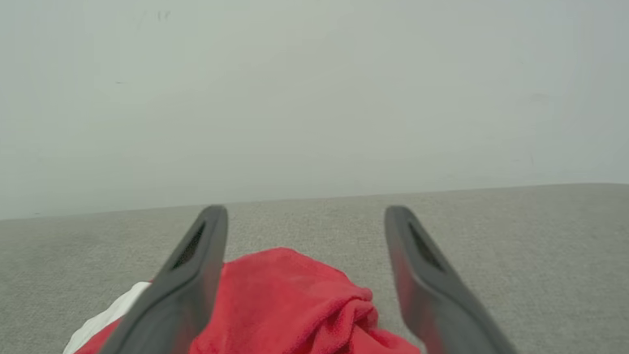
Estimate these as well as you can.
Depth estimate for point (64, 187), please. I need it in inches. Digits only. 29.5
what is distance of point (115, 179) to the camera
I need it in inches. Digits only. 28.7
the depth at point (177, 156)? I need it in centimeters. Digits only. 69.9
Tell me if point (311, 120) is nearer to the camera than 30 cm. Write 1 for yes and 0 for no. 0
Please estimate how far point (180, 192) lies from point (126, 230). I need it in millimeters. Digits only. 249
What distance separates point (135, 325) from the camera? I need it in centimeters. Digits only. 7.1
